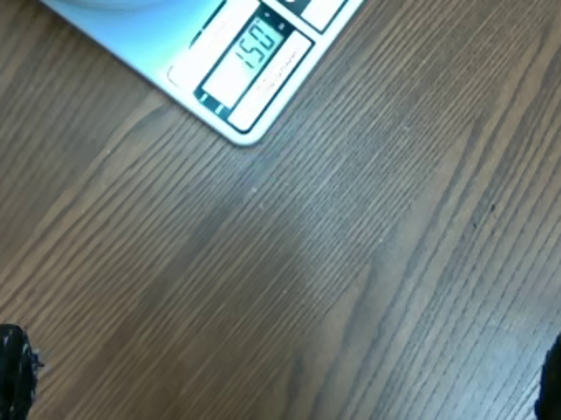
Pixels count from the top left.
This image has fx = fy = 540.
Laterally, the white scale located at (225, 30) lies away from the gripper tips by 4.0 cm left.
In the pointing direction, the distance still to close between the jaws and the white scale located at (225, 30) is 23.3 cm.
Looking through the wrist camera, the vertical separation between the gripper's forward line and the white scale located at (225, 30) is 0.8 cm up.
